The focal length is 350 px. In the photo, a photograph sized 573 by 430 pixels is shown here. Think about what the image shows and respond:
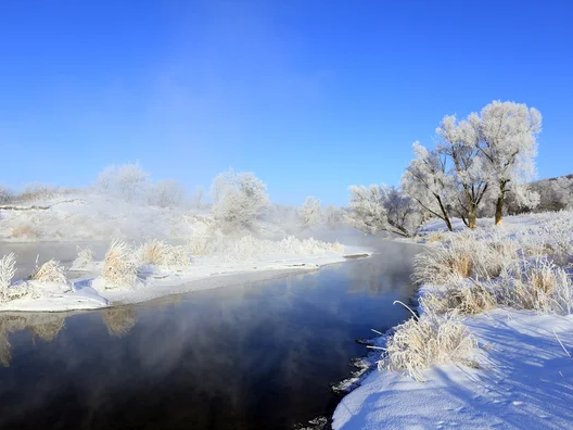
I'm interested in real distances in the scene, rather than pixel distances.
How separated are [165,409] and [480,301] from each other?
4734 mm

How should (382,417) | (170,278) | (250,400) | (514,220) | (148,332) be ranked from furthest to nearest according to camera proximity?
(514,220)
(170,278)
(148,332)
(250,400)
(382,417)

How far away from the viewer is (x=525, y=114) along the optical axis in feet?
76.2

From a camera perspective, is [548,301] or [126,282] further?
[126,282]

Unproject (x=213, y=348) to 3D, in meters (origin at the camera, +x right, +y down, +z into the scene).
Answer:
(-1.10, 2.00, 5.24)

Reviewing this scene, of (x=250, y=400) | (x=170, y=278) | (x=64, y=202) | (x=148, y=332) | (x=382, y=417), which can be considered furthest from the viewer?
(x=64, y=202)

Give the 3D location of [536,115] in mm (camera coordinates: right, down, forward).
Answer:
(16540, -6561, 23256)

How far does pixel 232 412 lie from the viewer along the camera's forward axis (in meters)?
3.48

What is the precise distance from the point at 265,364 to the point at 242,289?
16.8ft

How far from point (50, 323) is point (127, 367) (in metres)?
2.96

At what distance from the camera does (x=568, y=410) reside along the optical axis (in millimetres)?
2385

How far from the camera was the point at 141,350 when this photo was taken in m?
5.08

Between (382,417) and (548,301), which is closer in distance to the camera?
(382,417)

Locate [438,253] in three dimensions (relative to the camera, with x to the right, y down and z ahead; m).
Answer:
(4.12, 1.04, 9.47)

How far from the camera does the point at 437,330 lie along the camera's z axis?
156 inches

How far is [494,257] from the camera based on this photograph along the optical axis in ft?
24.5

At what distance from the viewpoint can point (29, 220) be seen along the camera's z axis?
28036mm

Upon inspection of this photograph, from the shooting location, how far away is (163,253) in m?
12.3

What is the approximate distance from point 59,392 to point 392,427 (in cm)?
348

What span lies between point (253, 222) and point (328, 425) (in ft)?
103

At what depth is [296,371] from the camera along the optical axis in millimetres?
4470

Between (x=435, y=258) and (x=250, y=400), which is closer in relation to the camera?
(x=250, y=400)

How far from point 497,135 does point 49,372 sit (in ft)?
87.4
